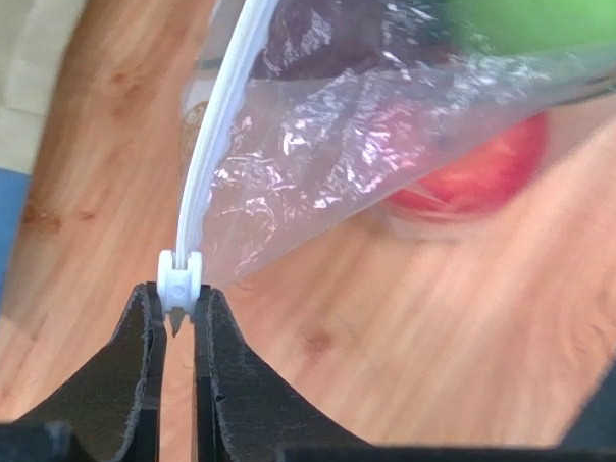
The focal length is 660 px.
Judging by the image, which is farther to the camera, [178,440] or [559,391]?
[559,391]

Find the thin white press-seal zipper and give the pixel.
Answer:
(245, 62)

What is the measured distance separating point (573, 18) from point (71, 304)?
27.5 centimetres

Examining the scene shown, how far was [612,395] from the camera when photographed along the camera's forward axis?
33.5cm

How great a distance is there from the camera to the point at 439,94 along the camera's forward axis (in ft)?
0.66

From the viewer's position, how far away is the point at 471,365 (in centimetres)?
33.6

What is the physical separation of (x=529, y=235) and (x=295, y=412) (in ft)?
0.89

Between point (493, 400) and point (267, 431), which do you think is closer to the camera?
point (267, 431)

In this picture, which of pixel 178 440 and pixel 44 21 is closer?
pixel 178 440

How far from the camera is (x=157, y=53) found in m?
0.35

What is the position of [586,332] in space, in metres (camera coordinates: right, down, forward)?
(0.125, 0.047, 0.331)

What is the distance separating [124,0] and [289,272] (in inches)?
6.83

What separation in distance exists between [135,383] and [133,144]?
28.0 cm

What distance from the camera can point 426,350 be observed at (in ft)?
1.11

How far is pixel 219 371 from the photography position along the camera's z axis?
0.319ft

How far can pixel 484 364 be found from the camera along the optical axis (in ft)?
1.10

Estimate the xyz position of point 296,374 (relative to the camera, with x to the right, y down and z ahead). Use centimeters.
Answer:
(-0.7, 7.3, 34.4)

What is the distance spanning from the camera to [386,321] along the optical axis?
1.114 feet
